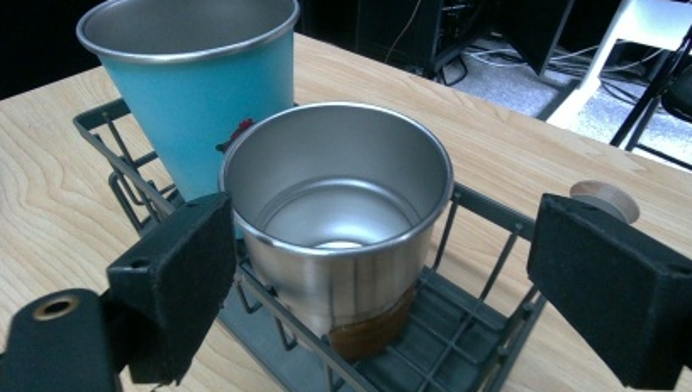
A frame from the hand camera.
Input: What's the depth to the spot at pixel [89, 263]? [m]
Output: I'd estimate 0.252 metres.
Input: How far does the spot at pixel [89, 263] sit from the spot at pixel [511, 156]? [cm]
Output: approx 34.6 centimetres
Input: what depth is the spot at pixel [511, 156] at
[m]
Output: 0.333 metres, roughly.
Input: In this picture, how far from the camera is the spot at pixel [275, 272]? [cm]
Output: It's about 11.6 centimetres away.
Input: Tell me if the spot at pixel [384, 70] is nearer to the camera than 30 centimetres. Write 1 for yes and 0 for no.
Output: 0
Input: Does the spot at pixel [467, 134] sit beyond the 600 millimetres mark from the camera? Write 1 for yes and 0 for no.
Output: 0
